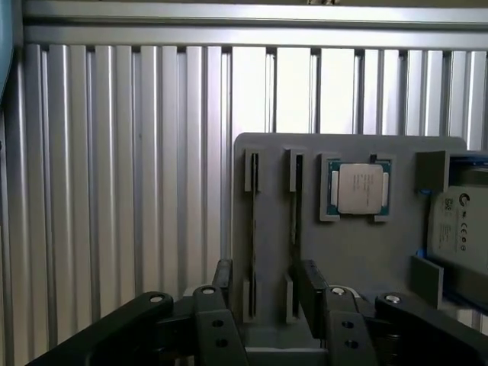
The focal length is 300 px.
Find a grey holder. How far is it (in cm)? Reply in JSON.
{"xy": [351, 252], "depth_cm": 26.8}
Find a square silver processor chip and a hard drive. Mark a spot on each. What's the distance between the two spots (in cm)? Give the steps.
Square silver processor chip: pixel (361, 189), depth ≈ 25.1 cm
Hard drive: pixel (460, 228), depth ≈ 22.4 cm
Difference across the image ≈ 7.2 cm
Depth difference = 25.1 − 22.4 = 2.7 cm
Straight-line distance = √(difference across the image² + depth difference²) = √(7.2² + 2.7²) = 7.7 cm
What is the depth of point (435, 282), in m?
0.236
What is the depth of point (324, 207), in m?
0.256
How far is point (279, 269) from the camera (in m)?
0.268
